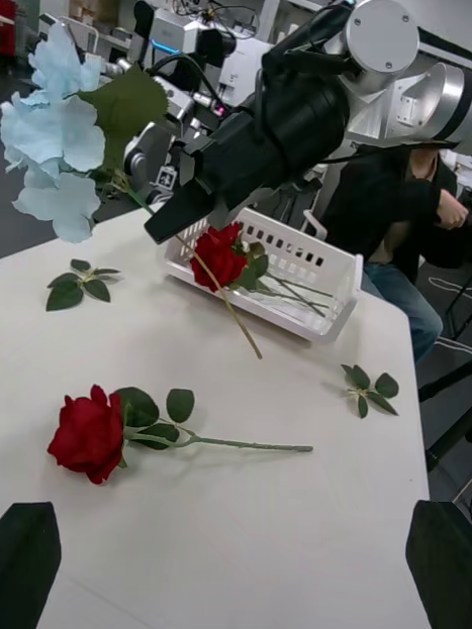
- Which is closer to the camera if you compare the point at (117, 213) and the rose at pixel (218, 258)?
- I'd say the rose at pixel (218, 258).
